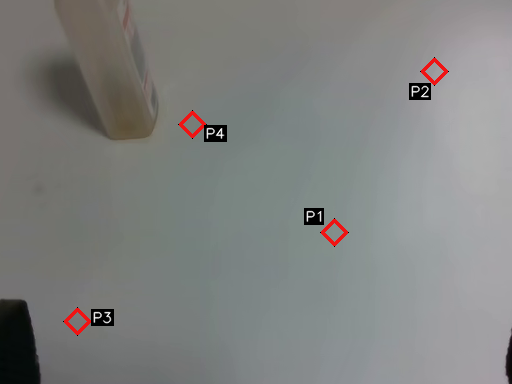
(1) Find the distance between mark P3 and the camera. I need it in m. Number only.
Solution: 0.408
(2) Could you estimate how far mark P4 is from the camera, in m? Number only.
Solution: 0.530
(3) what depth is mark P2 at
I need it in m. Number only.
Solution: 0.561
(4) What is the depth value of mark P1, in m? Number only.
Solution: 0.446
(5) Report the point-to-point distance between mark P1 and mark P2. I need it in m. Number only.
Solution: 0.219
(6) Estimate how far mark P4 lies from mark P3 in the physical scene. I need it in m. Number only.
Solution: 0.210
